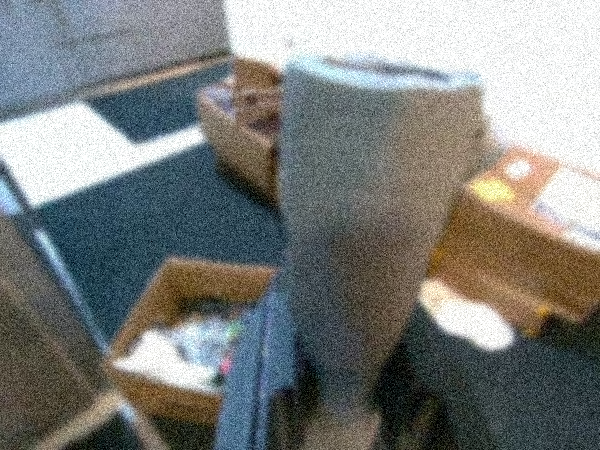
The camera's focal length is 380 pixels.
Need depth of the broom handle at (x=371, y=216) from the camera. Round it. Roughly 6 centimetres.
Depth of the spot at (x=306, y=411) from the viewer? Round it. Roughly 8 centimetres.
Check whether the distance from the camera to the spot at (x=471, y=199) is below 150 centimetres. Yes.
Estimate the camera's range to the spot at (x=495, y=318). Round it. Roughly 101 centimetres.
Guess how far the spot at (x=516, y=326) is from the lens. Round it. Roughly 99 centimetres.
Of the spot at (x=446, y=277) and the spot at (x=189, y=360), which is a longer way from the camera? The spot at (x=446, y=277).
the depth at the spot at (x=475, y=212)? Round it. Roughly 94 centimetres.
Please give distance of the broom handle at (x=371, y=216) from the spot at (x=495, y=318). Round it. Roughly 110 centimetres.
